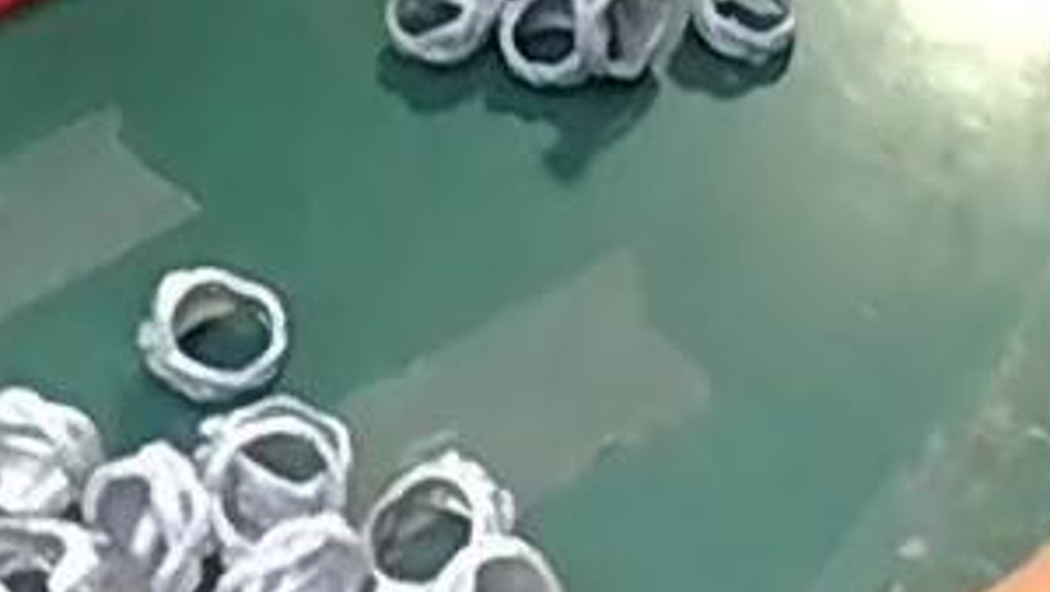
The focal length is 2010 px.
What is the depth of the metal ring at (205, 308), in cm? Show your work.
Edge pixels: (136, 337), (290, 336)
Physical size ≈ 3.1 cm
Size in the image = √((290 − 136)² + (337 − 336)²) = 154 px
Depth = focal length × physical size ÷ size in the image = 2010 × 3.1 ÷ 154 = 40.5 cm
